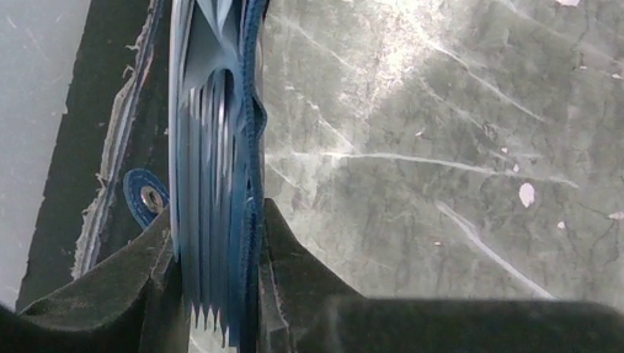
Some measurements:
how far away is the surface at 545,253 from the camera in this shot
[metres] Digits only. 0.208
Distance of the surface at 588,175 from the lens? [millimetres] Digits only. 204
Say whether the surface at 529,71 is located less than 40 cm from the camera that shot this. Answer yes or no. yes
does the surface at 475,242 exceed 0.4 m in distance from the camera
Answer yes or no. no
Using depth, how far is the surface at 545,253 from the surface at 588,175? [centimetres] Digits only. 3.2
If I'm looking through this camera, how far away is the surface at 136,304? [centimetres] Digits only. 7.4
